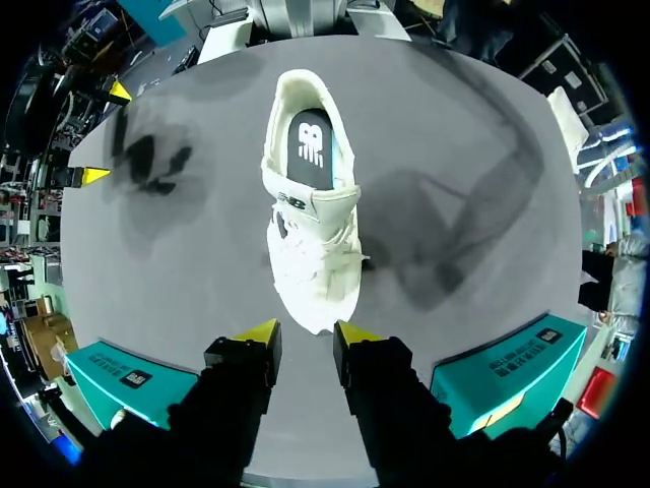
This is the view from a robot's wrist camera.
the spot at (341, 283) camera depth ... 22.1 cm
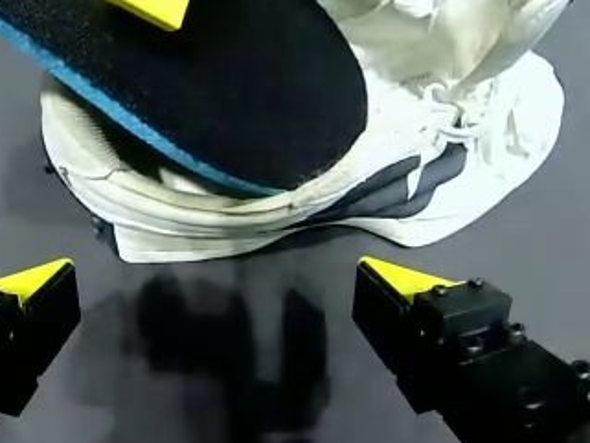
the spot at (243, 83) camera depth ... 9.3 cm
